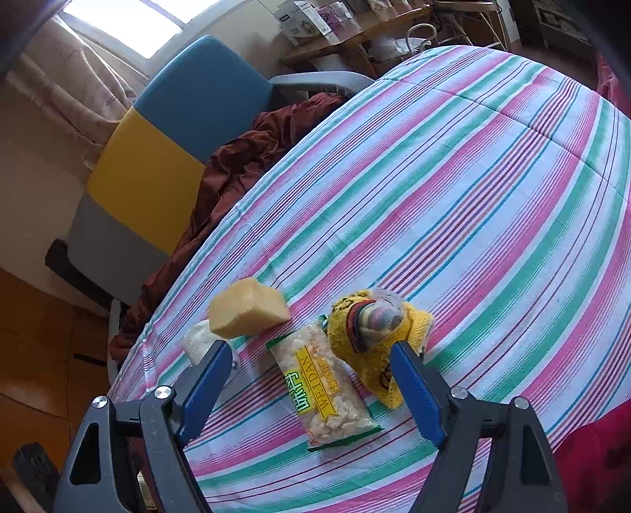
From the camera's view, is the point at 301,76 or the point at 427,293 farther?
the point at 301,76

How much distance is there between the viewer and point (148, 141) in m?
0.607

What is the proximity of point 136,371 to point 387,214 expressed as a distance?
1.841ft

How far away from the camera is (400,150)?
0.745ft

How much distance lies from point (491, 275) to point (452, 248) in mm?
38

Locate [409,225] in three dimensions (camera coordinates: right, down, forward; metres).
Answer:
(0.085, -0.043, 0.193)

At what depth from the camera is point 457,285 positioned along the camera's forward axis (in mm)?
153

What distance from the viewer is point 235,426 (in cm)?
21.3

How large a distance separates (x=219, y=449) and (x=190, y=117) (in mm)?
887

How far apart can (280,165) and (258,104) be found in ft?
1.795

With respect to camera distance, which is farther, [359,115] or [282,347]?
[359,115]

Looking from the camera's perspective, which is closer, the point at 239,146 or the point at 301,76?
the point at 239,146

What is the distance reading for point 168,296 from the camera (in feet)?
1.329

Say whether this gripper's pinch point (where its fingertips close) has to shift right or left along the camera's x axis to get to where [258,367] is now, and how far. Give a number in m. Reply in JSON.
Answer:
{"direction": "left", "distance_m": 0.052}

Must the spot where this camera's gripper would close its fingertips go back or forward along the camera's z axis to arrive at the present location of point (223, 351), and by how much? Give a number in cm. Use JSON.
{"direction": "back", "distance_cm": 2.4}

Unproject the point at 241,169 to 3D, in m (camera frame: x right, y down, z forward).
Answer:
(-0.152, -0.236, 0.489)

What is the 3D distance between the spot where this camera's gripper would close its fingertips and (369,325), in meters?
0.033

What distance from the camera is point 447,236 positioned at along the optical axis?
0.557ft

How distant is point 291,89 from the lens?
0.572m

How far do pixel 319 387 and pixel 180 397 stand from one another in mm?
113

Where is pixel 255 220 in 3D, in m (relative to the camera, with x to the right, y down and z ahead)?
(-0.075, -0.076, 0.322)

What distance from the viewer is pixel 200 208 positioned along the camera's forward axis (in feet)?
1.618

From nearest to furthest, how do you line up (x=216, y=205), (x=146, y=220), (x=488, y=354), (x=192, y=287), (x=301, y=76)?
(x=488, y=354) → (x=192, y=287) → (x=216, y=205) → (x=301, y=76) → (x=146, y=220)

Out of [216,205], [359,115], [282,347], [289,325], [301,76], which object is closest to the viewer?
[282,347]

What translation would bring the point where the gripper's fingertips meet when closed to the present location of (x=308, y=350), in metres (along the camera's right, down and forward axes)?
(-0.002, 0.021, 0.051)

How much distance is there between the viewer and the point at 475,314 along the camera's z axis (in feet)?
0.450

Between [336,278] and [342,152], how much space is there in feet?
0.563
